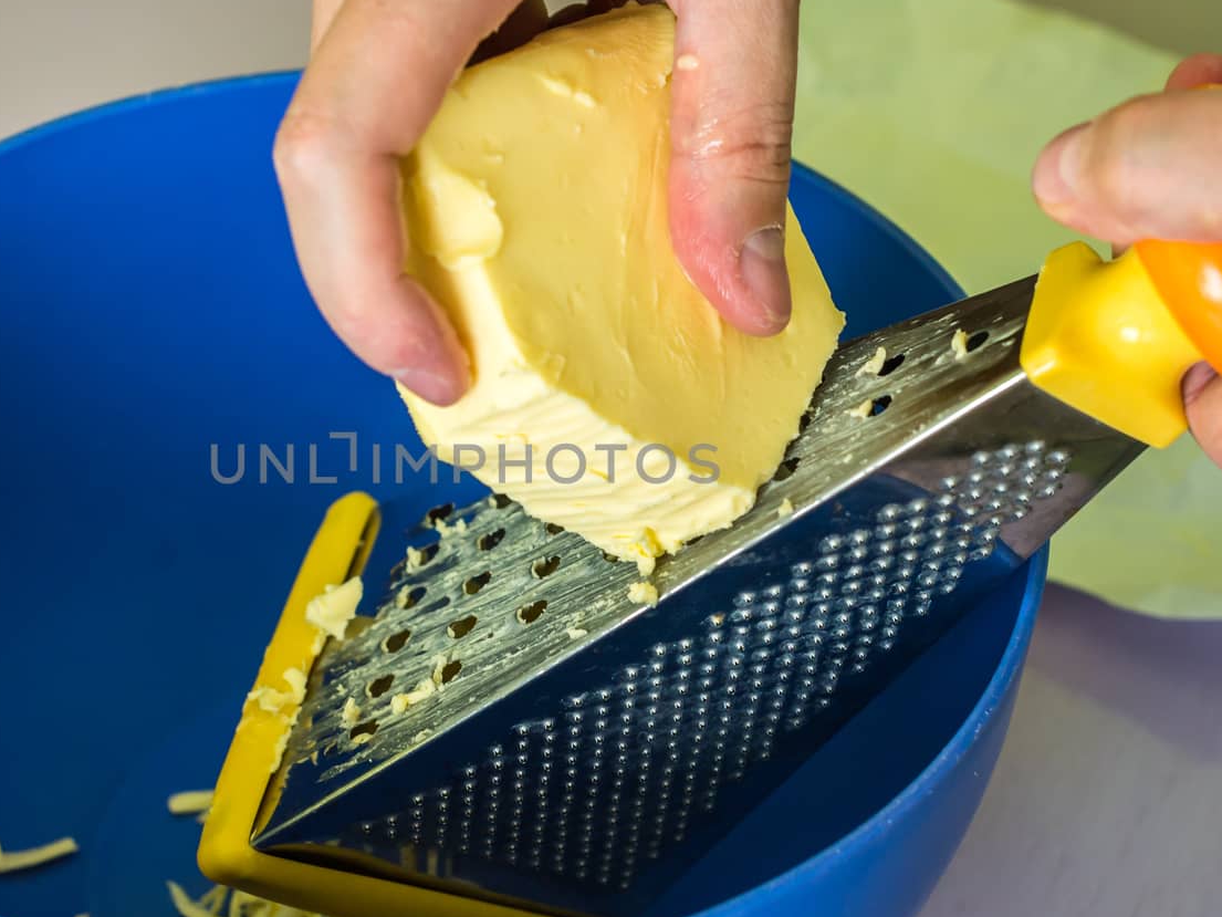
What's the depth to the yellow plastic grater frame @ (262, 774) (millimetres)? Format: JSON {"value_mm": 464}
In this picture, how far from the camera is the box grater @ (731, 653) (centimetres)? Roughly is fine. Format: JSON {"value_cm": 42}
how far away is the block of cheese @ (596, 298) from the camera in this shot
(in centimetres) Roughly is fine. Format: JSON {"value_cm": 39}
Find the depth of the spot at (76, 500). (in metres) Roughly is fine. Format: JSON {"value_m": 0.53}
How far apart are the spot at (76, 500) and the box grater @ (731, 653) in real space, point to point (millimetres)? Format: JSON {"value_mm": 185}
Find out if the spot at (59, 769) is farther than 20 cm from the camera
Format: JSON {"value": true}
